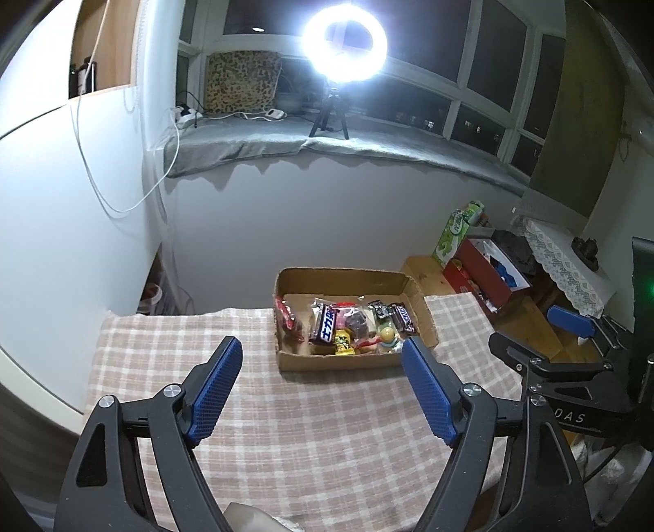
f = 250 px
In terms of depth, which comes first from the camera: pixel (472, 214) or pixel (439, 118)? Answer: pixel (472, 214)
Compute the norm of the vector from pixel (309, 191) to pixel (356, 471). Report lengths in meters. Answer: ~0.713 m
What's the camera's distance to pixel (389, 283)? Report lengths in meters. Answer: ~0.482 m
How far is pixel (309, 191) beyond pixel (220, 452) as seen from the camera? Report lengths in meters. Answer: ~0.495 m
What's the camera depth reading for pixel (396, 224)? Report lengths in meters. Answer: ~0.909 m
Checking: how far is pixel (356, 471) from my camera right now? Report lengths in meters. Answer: ~0.255 m
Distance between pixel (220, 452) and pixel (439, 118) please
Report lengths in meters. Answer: ~1.915 m
